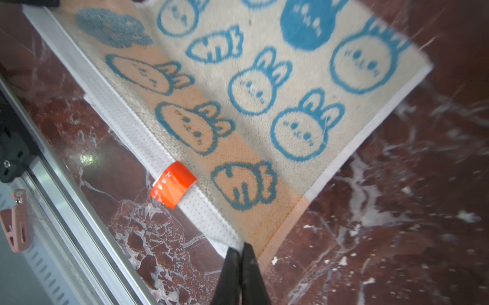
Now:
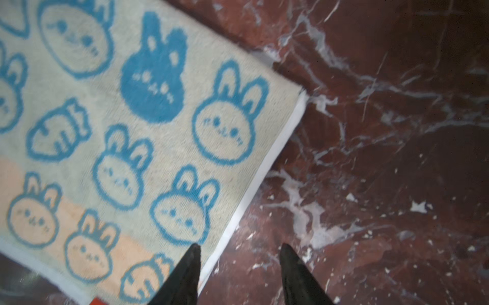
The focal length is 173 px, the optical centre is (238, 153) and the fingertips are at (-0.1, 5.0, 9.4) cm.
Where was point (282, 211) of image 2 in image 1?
[344, 185]
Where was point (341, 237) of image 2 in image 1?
[389, 222]
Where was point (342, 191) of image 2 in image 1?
[400, 182]
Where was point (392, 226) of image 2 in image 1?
[438, 226]
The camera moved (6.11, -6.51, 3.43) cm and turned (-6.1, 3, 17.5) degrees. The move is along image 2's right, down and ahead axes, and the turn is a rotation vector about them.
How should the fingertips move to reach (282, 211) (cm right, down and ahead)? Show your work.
Same point in image 1: (344, 185)
Lens distortion: small
Corrected for the turn = (344, 185) rotated by (6.1, -3, -17.5) degrees = (333, 135)
Parallax in y = 135 - 211 = -76 px
Pixels from centre = 135 - 153 = -18 px
Depth = (focal length · move down - pixels from centre · move ahead) / parallax = (173 · (-6.51) - (-18) · 3.43) / (-76) = (-1126.23 - (-61.74)) / (-76) = -1064.49 / (-76) = 14.0 cm
Right of the camera ≈ 3.6 cm
Down from the camera ≈ 4.4 cm
Offset = (right, down, depth) - fingertips = (3.6, 4.4, 14.0) - (-0.1, 5.0, 9.4) = (3.7, -0.6, 4.6) cm
Between the fingers? no
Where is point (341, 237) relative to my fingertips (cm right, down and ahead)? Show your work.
Same point in image 1: (389, 222)
Lens distortion: small
Corrected for the turn = (389, 222) rotated by (6.1, -3, -17.5) degrees = (381, 156)
Parallax in y = 156 - 237 = -81 px
Pixels from centre = 156 - 153 = 3 px
Depth = (focal length · move down - pixels from centre · move ahead) / parallax = (173 · (-6.51) - 3 · 3.43) / (-81) = (-1126.23 - 10.29) / (-81) = -1136.52 / (-81) = 14.0 cm
Right of the camera ≈ 8.3 cm
Down from the camera ≈ 6.4 cm
Offset = (right, down, depth) - fingertips = (8.3, 6.4, 14.0) - (-0.1, 5.0, 9.4) = (8.4, 1.4, 4.6) cm
Between the fingers? no
